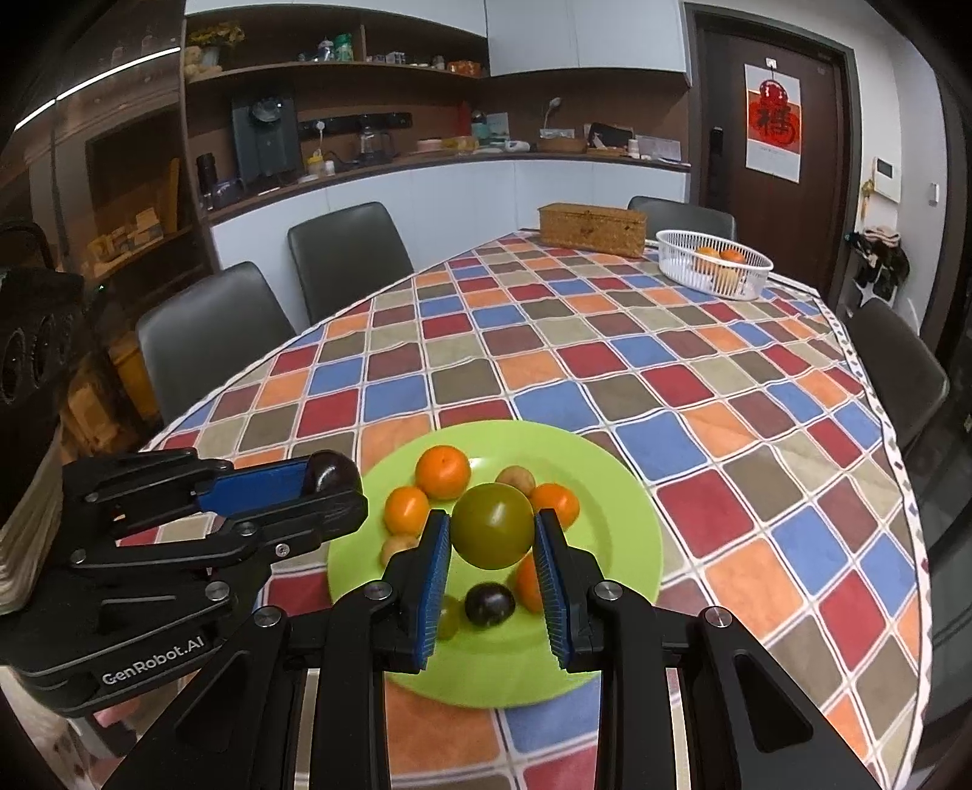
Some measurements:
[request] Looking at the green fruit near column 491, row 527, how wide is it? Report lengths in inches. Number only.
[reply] 1.0
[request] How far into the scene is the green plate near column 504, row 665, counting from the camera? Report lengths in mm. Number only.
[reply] 170
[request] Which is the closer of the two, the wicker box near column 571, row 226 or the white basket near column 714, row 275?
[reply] white basket
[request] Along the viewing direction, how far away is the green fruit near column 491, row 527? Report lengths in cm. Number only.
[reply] 11.1
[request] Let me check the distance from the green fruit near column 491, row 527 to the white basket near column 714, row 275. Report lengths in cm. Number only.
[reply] 65.9
